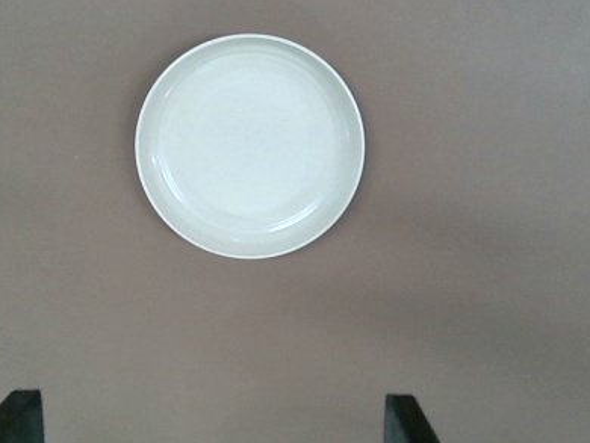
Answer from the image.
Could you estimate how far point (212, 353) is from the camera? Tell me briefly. The distance between the lens and point (212, 353) is 587 millimeters.
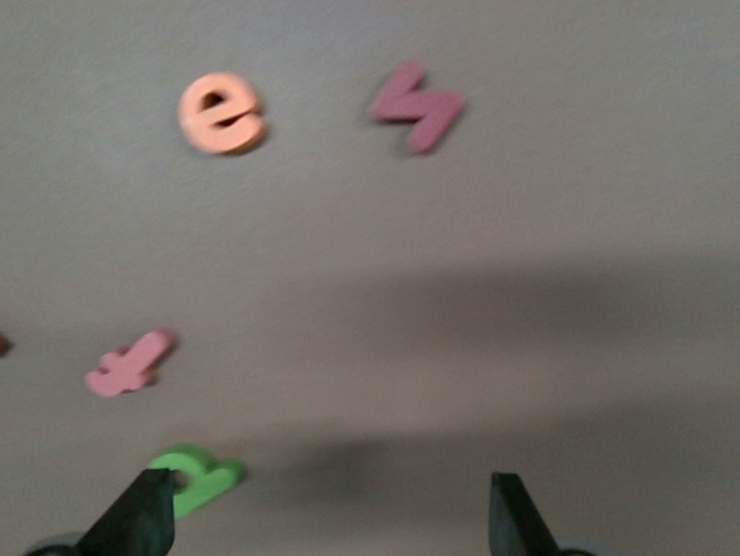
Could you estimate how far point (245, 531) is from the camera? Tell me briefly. The distance between the lens and point (245, 531) is 215 millimeters.
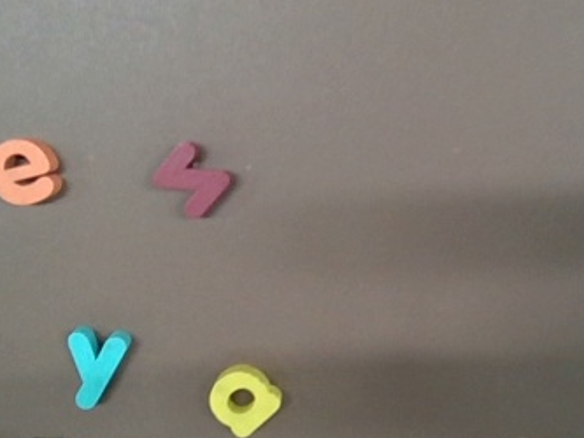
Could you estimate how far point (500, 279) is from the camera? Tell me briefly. The distance between the lens and point (500, 279) is 265 millimeters.
